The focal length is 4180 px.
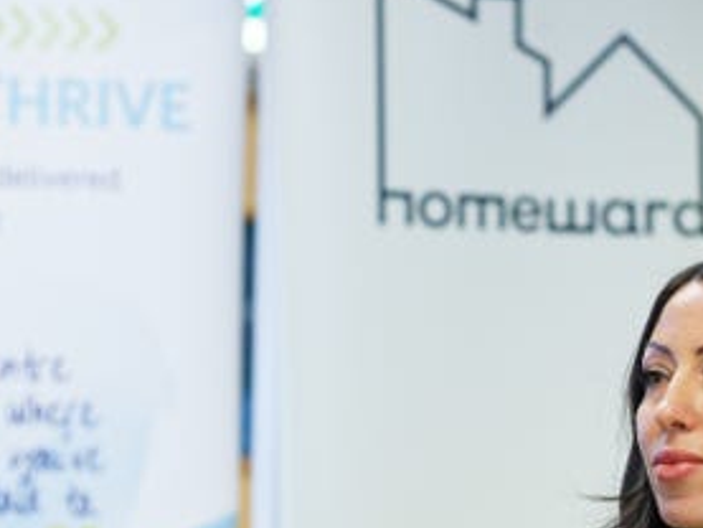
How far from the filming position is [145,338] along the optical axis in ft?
24.9

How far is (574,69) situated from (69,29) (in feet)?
3.55

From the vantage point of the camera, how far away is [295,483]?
25.5ft

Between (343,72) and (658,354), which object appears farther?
(343,72)

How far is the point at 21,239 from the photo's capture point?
7485mm

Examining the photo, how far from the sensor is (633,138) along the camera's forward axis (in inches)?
319

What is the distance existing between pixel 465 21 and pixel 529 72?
0.17 meters

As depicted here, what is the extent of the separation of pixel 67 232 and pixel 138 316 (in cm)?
21

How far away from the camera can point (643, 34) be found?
8172mm

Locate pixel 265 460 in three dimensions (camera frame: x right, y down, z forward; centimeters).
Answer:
(-16, 37, 795)

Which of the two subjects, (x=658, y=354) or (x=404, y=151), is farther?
(x=404, y=151)

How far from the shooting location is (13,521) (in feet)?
24.5

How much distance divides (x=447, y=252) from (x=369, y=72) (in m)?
0.37

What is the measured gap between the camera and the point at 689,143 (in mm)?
8165

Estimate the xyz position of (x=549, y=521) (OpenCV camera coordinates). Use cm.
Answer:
(38, 49, 802)

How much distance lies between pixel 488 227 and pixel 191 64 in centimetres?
70

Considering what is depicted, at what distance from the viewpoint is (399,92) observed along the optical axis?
313 inches

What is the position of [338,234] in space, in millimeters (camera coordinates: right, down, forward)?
(-24, -55, 7849)

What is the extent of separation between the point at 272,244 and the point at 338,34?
417 mm

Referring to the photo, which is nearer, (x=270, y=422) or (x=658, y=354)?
(x=658, y=354)

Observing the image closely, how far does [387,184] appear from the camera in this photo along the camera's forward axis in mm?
7910
